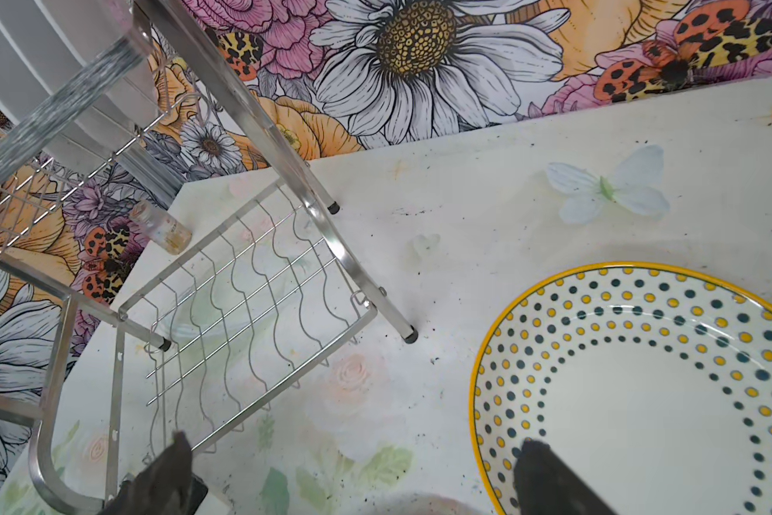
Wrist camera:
Prompt: Which side would I find the yellow-rimmed dotted plate at 682,392 on relative to my fingers, left or right?
A: left
B: right
Response: B: right

Prompt: Question for the scene: gripper goes 23cm ahead in its facing direction — is the yellow-rimmed dotted plate at 682,392 still beyond it?
A: No
B: Yes
Response: A: No

